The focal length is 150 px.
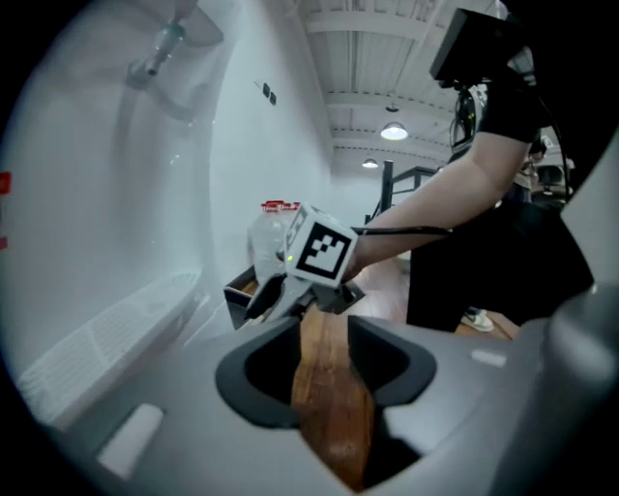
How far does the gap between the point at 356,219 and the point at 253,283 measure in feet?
11.761

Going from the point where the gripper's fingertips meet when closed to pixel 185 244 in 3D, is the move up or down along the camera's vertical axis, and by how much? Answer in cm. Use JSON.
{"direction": "up", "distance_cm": 5.5}

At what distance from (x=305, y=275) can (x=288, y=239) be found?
4.8cm

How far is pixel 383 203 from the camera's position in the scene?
200.0 centimetres

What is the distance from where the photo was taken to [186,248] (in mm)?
125

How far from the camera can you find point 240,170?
0.669 m

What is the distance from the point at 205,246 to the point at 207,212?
0.124 ft

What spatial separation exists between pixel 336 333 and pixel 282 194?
1105mm

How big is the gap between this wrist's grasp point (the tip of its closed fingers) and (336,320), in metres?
0.583

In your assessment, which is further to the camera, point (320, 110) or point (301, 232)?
point (320, 110)

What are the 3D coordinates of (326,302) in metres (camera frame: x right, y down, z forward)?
(0.017, 0.071, 0.176)

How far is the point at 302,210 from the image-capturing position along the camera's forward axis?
16.1 cm

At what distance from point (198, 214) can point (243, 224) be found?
70.5cm

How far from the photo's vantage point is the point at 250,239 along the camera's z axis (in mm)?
860

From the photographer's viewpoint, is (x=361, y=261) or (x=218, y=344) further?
(x=361, y=261)

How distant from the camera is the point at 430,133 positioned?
2.307 m

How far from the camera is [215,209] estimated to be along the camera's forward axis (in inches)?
22.15

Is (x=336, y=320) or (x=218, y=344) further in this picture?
(x=336, y=320)

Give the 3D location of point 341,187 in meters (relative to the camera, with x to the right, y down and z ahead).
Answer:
(0.799, -1.637, 3.846)

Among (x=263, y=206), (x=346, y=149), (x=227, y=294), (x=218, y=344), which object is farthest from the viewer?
(x=346, y=149)

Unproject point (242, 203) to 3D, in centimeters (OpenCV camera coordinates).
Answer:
(-38.8, -23.2, 73.6)

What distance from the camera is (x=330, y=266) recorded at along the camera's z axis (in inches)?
6.12

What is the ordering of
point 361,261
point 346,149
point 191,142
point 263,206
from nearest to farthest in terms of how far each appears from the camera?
point 191,142, point 361,261, point 263,206, point 346,149

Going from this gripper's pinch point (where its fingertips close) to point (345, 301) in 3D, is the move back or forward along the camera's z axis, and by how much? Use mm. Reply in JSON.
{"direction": "forward", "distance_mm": 104}

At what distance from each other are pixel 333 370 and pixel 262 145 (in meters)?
1.188

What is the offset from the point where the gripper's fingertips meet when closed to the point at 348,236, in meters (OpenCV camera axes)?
(0.030, -0.064, 0.045)

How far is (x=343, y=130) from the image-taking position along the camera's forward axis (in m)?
2.956
